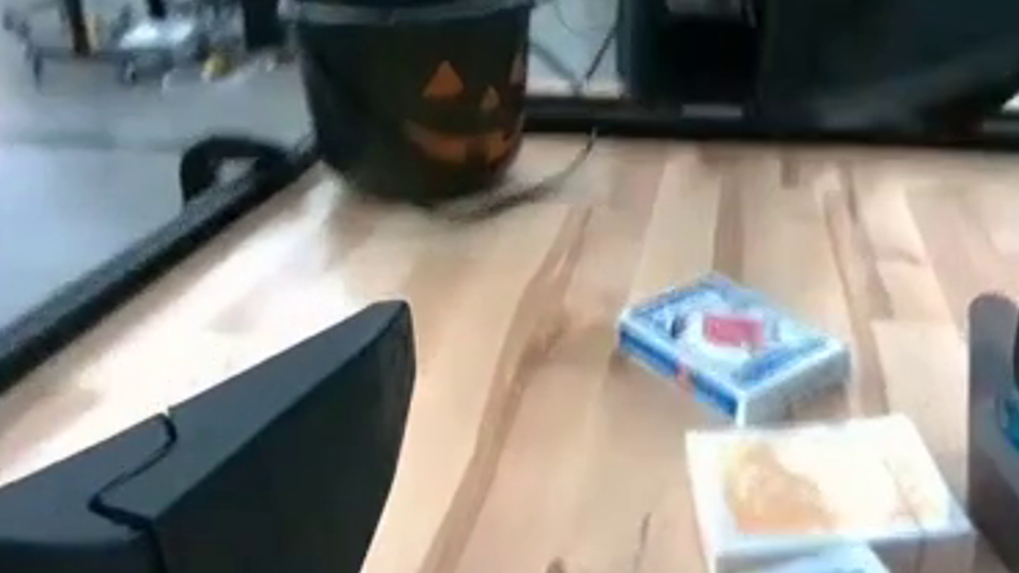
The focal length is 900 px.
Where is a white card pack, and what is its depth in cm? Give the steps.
Pixel: (706, 334)
Edges: (648, 300), (810, 395)
Size in the image = sqrt((810 - 648)^2 + (395 - 300)^2) = 188 px
Actual size ≈ 9.4 cm
Distance = focal length * actual size / size in the image = 900 * 9.4 / 188 = 45.0 cm
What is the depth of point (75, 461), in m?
0.067
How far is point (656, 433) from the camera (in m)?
0.383
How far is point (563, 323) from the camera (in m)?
0.468
